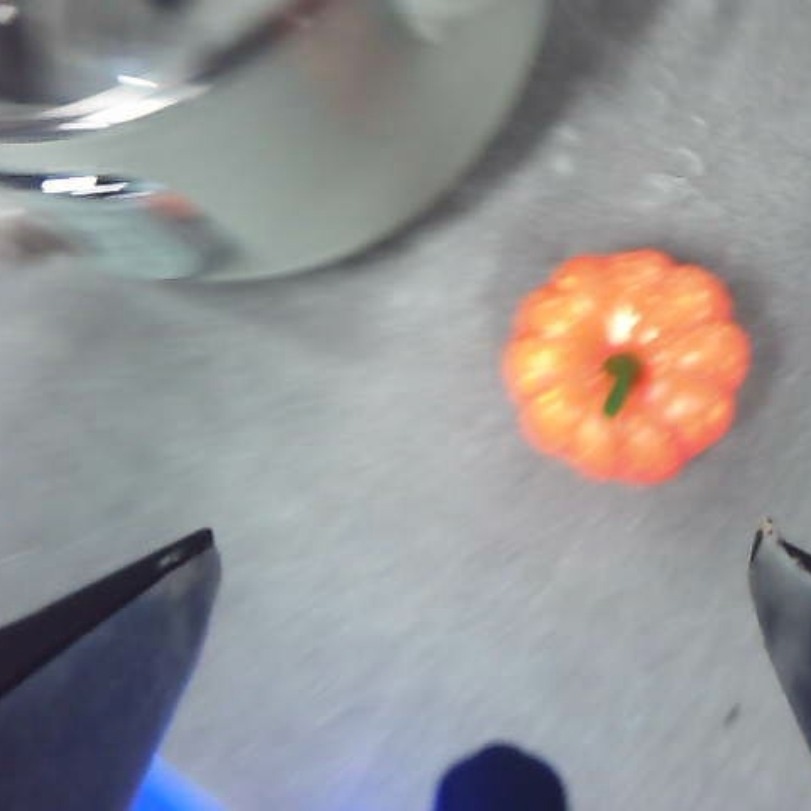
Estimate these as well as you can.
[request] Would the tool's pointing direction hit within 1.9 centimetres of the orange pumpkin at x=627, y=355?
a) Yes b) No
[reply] b
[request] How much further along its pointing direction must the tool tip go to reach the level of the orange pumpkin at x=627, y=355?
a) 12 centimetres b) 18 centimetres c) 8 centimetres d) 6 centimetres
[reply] a
